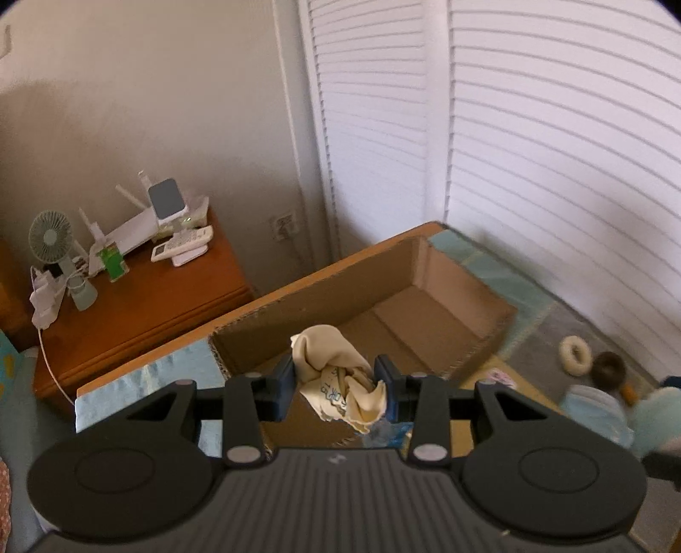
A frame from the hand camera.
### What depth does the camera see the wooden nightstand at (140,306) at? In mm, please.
477 millimetres

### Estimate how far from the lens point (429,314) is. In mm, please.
322 millimetres

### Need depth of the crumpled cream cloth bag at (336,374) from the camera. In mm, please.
128 millimetres

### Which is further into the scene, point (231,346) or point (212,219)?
point (212,219)

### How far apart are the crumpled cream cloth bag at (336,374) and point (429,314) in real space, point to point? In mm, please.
216 millimetres

